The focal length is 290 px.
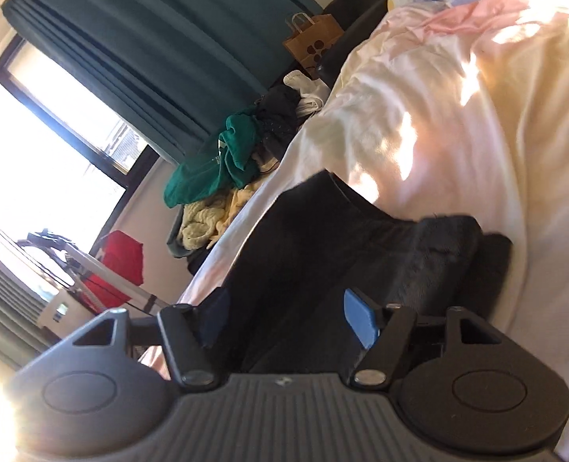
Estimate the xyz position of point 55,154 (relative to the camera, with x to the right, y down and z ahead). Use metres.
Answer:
(-1.394, -0.457, 1.344)

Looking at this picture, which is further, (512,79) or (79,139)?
(79,139)

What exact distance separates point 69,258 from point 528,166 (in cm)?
130.0

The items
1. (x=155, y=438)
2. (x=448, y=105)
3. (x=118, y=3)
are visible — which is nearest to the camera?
(x=155, y=438)

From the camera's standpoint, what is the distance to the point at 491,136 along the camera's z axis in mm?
198

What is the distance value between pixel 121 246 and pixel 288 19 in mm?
1528

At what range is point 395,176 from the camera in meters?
0.28

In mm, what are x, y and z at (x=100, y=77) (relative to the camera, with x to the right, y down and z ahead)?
(-936, -772, 1126)

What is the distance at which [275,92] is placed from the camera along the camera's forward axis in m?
1.11

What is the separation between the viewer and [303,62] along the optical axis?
1.32 m

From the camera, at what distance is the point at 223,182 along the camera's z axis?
1224 millimetres

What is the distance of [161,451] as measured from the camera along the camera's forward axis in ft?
0.12

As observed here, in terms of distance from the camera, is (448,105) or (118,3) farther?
(118,3)

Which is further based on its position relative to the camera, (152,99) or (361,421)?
(152,99)

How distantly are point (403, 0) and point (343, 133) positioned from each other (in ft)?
1.82

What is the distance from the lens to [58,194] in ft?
4.65

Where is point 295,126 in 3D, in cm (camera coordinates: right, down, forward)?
(4.2, -39.6, 107.0)

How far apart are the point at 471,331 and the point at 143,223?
5.464 feet

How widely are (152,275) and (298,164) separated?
142.2cm

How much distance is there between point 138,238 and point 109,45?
3.566 feet

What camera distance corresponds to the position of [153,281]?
1.56 metres

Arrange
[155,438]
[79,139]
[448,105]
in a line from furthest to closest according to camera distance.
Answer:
[79,139], [448,105], [155,438]

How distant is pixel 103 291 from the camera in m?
1.04
